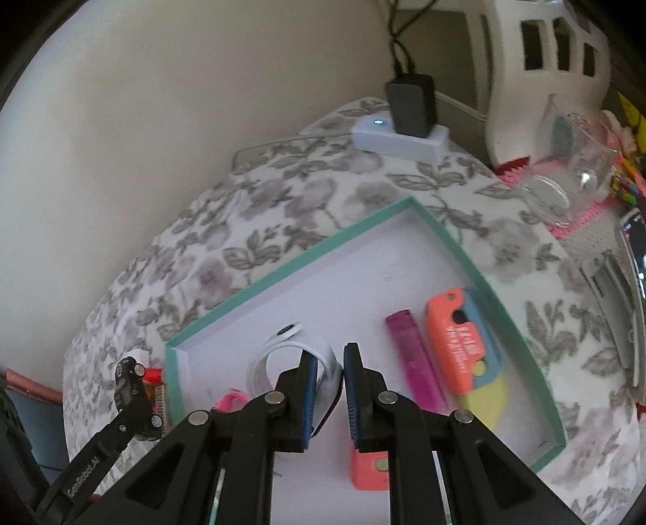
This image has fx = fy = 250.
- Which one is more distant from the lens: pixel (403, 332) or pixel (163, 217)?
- Pixel (163, 217).
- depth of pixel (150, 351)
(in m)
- Roughly 0.283 m.
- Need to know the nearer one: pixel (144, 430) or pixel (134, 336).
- Pixel (144, 430).
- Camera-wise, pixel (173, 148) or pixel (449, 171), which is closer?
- Pixel (449, 171).
